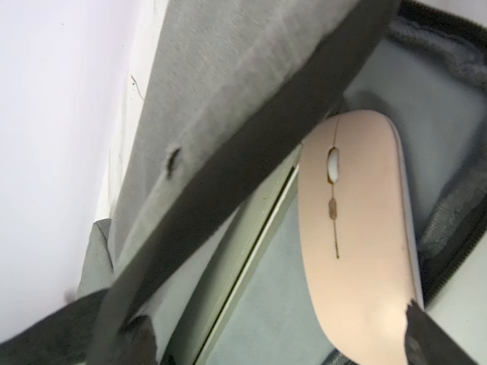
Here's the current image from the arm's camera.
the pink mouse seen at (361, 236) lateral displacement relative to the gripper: 3.5 cm right
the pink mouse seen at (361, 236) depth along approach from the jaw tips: 4.4 cm
